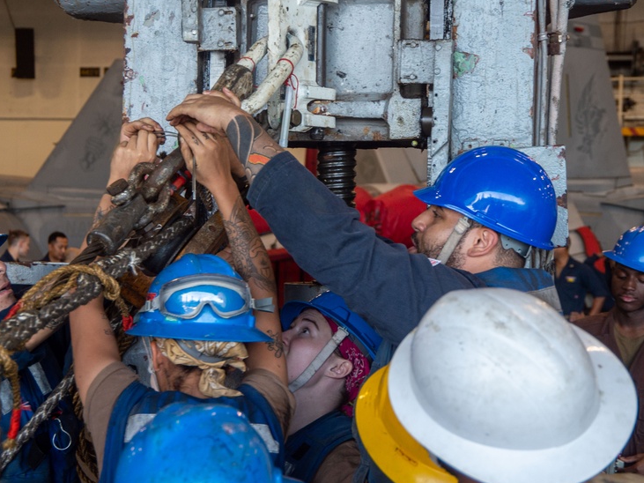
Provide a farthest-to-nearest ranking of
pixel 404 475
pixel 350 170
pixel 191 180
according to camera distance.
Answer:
pixel 350 170
pixel 191 180
pixel 404 475

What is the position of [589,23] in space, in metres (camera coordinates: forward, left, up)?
(10.05, -3.06, 2.49)

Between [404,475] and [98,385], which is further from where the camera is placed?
[98,385]

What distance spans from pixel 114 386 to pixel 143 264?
407 mm

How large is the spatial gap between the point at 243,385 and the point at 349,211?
1.47ft

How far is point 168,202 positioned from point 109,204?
0.21 metres

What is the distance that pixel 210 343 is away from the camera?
1826mm

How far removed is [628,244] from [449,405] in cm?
304

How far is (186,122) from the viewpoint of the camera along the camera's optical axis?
205cm

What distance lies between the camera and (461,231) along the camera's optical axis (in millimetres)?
2169

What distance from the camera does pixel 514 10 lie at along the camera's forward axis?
2262mm

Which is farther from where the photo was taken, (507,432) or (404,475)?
(404,475)

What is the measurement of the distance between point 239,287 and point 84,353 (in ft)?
1.31

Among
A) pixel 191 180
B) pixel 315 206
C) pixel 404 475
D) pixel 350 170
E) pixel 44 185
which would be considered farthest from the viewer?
pixel 44 185

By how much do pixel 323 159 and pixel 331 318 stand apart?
52 centimetres

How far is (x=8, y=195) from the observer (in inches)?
411

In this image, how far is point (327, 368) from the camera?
2.45 meters

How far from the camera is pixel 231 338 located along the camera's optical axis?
71.0 inches

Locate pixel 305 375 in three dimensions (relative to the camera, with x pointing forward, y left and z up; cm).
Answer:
(241, 5, -37)

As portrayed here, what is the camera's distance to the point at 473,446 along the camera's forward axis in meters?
1.27

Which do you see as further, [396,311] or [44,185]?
[44,185]

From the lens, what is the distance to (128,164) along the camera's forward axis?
2210 millimetres

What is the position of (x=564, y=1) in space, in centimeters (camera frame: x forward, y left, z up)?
(233, -64, 64)
